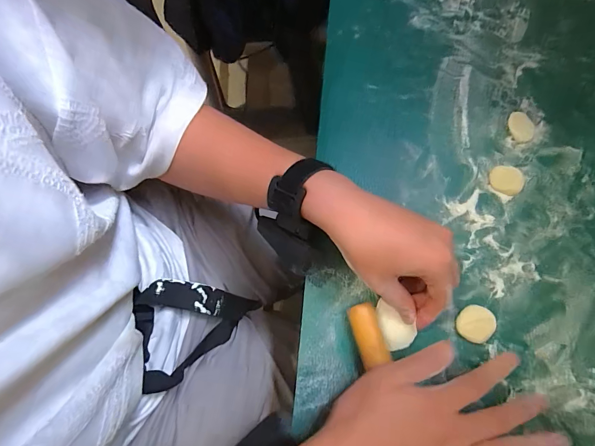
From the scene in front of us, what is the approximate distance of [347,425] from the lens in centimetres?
26.4

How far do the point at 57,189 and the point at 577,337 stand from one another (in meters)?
0.450

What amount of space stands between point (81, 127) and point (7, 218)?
9.3 centimetres

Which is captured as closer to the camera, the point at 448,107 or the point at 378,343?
the point at 378,343

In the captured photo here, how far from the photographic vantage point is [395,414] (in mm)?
263

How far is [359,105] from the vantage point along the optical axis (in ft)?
1.345

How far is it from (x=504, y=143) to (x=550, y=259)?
0.445 ft

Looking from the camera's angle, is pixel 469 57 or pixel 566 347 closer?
pixel 566 347

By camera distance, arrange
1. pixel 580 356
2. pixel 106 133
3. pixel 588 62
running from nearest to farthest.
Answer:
pixel 106 133, pixel 580 356, pixel 588 62

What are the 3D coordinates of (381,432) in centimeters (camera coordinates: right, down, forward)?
(6.4, 15.7, 25.9)

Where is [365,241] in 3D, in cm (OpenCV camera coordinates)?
(5.6, 1.5, 28.5)

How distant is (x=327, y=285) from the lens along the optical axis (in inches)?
14.09

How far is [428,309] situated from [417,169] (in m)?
0.157

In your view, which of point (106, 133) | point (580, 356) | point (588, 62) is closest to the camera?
point (106, 133)

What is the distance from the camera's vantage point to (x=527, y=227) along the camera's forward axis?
0.354 m

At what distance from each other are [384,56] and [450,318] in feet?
1.046

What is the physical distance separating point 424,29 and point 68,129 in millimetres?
410

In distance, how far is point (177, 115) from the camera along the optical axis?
1.116 ft

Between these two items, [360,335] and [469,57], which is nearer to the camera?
[360,335]

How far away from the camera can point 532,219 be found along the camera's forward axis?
1.169 ft

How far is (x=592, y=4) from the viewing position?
423 millimetres

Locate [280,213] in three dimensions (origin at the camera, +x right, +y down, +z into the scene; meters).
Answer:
(-0.014, -0.009, 0.309)

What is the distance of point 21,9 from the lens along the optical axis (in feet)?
0.723
